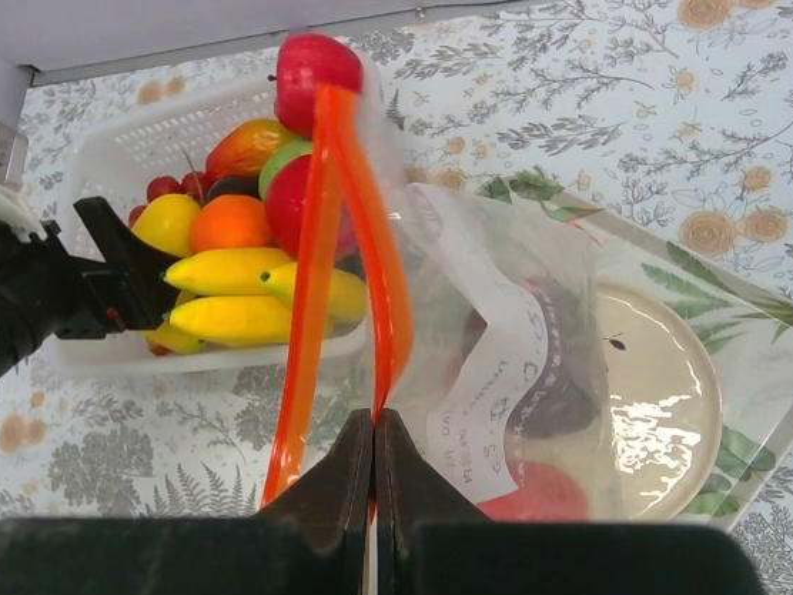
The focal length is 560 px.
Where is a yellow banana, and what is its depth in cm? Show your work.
Position in the image: (214, 271)
Edge pixels: (228, 248), (228, 294)
Apparent span = 294 - 248 = 46 px
Real span: about 3.3 cm
Depth = focal length * real span / apparent span = 560 * 3.3 / 46 = 40.2 cm
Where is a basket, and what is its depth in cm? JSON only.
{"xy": [131, 149], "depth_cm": 58.4}
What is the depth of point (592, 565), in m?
0.032
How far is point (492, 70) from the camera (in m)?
0.534
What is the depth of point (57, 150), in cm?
74.3
